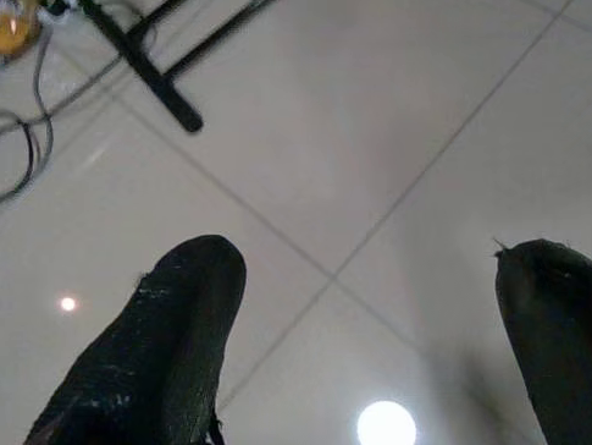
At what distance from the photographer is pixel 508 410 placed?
576mm

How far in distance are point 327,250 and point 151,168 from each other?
0.324m

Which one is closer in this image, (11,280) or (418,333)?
(418,333)

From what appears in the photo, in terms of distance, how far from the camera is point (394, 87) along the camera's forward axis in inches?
31.02

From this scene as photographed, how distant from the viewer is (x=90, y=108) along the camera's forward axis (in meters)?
0.881

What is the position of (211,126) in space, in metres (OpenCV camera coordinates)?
(-0.135, -0.154, 0.815)

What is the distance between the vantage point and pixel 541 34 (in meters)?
0.762

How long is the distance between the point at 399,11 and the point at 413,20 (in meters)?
0.029

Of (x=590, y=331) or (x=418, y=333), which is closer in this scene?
(x=590, y=331)

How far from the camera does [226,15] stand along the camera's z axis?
884mm

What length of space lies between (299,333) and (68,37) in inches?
27.61

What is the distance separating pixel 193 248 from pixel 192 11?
0.903m

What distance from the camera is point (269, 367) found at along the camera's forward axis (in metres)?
0.660

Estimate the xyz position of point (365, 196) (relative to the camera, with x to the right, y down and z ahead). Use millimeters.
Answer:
(101, -38, 717)

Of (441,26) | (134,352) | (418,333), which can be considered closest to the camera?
(134,352)

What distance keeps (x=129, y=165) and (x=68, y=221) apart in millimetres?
132

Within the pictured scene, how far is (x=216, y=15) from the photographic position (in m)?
0.886

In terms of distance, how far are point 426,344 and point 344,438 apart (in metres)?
0.155

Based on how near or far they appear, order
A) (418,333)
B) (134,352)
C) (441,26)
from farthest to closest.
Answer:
(441,26)
(418,333)
(134,352)

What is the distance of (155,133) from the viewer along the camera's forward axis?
32.82 inches

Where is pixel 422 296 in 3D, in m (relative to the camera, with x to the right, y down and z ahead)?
(0.167, 0.098, 0.645)

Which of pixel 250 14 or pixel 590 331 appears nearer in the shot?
pixel 590 331

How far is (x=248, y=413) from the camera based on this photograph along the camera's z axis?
0.644 metres
